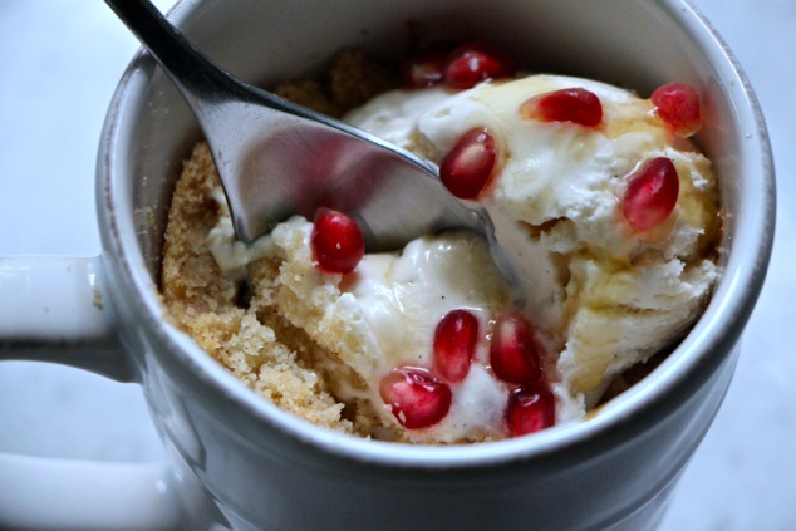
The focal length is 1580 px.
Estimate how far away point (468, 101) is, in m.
0.215
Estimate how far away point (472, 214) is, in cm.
21.4
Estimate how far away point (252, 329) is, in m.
0.208
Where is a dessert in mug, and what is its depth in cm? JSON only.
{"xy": [445, 288], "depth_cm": 21.2}
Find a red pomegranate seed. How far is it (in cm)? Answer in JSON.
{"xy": [565, 107], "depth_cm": 20.6}
